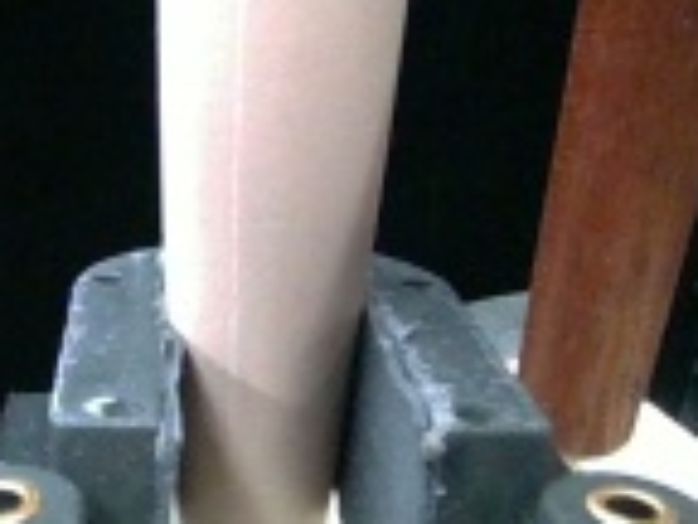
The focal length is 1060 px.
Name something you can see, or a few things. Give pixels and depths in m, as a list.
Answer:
- light handle [283, 133]: 0.078 m
- darker reddish handle [676, 16]: 0.127 m

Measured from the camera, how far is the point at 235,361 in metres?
0.09

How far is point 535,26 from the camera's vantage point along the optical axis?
4.295ft

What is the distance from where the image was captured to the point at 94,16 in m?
1.01

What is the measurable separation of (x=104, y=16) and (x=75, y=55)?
0.158ft

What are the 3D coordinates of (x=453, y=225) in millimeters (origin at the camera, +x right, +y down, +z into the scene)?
(126, -47, 1407)

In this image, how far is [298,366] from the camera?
0.295ft

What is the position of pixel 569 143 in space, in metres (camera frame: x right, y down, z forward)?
(0.027, -0.015, 0.141)

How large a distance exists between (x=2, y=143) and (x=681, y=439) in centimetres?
70.4

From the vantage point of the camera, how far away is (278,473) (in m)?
0.10

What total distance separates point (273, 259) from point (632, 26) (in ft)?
0.21

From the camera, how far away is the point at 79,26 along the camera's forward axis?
100.8cm

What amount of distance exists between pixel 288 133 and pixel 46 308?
1118 millimetres

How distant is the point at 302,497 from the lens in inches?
4.03

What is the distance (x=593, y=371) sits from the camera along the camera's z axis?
0.494 feet
